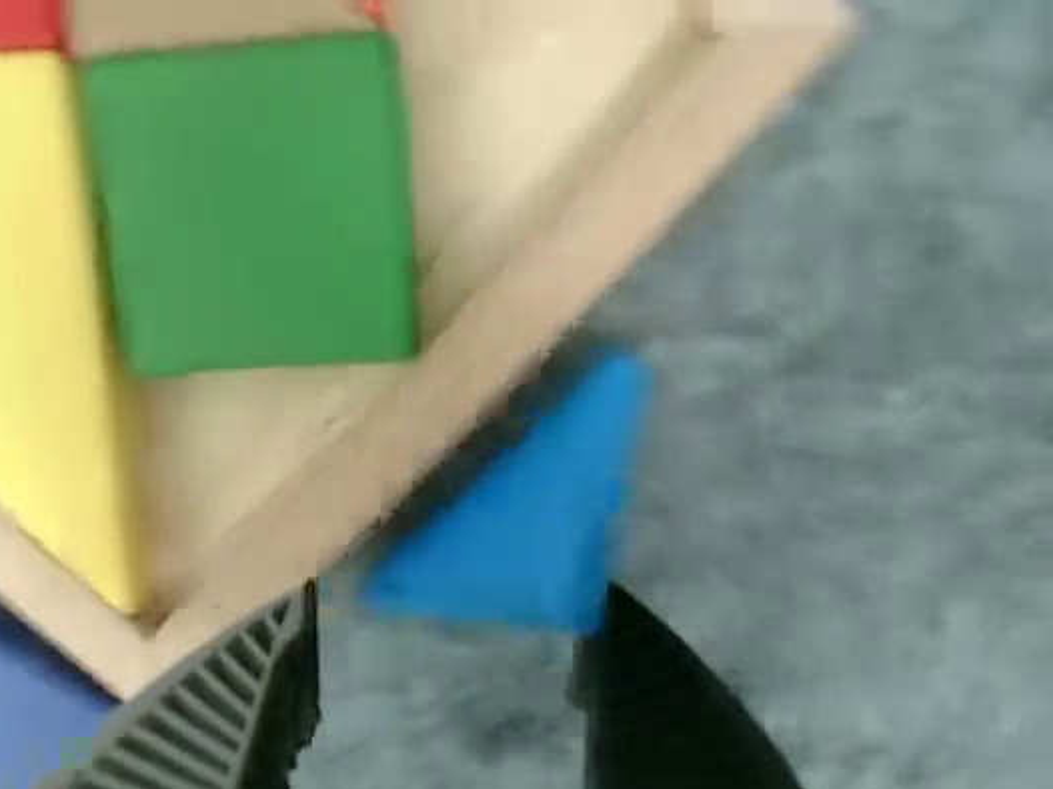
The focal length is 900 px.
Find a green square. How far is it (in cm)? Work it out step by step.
Position in the image: (255, 201)
Edge pixels: (237, 45), (268, 364)
Size in pixels = √((268 - 237)² + (364 - 45)²) = 321 px
Real size ≈ 3.5 cm
Distance = focal length × real size / size in pixels = 900 × 3.5 / 321 = 9.8 cm
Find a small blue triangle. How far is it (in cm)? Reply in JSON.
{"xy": [523, 511], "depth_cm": 11.3}
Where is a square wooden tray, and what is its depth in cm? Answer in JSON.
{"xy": [573, 301], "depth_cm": 10.9}
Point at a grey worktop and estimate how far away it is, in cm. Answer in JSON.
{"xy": [853, 401], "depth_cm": 11.7}
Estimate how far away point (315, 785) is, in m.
0.139
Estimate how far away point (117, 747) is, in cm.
9.2
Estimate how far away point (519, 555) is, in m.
0.114
